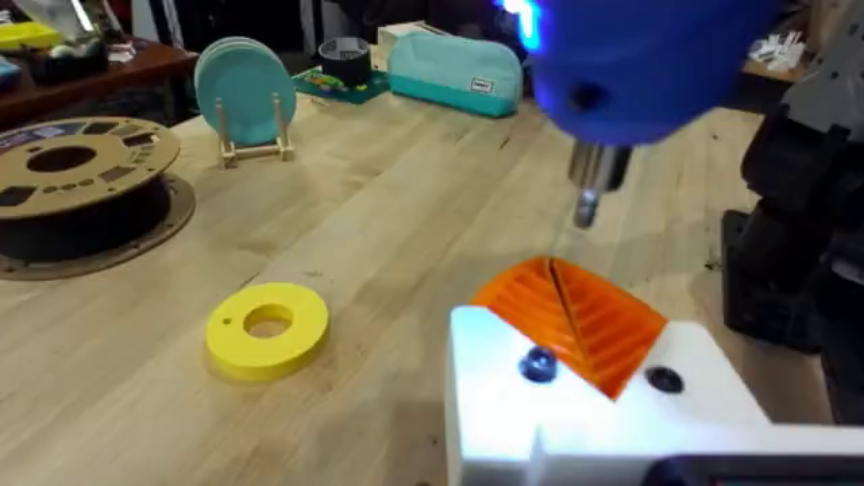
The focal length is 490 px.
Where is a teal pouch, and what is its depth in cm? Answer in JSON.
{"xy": [454, 72], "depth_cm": 76.3}
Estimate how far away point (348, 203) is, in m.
0.54
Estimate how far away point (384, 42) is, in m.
0.98
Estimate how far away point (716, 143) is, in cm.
71.5
